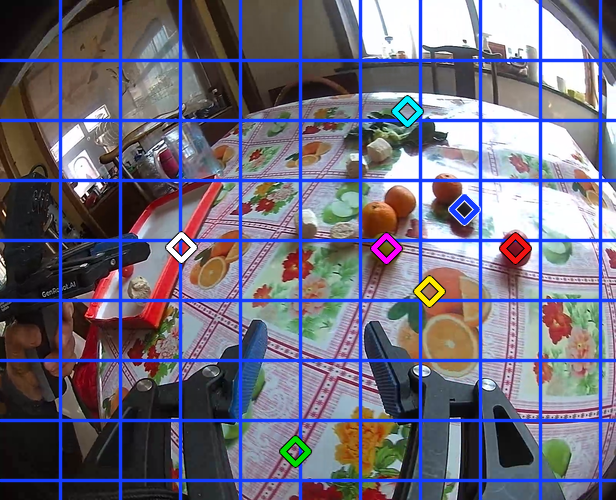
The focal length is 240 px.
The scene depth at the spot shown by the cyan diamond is 372 mm.
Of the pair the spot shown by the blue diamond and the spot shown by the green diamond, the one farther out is the spot shown by the blue diamond.
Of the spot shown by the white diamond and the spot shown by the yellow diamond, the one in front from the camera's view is the spot shown by the yellow diamond.
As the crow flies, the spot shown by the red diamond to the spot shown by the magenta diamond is 120 mm.
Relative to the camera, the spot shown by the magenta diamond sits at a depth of 190 mm.
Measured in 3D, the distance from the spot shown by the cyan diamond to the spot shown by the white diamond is 466 mm.
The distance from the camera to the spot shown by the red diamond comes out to 148 mm.
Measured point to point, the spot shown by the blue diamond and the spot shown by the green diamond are 254 mm apart.
